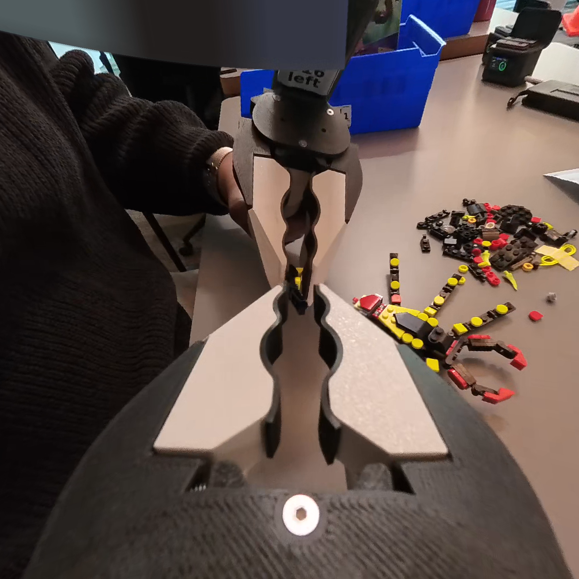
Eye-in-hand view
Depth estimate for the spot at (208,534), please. ~4.5 centimetres
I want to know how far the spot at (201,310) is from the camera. ~29.3 centimetres
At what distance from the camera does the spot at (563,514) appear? ~14.9 centimetres
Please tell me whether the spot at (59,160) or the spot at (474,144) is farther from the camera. The spot at (474,144)
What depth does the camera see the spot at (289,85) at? ~22.5 centimetres
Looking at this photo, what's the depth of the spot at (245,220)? ~24.3 centimetres
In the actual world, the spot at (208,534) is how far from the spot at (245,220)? ~22.0 centimetres
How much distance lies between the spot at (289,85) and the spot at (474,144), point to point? ~34.5 centimetres
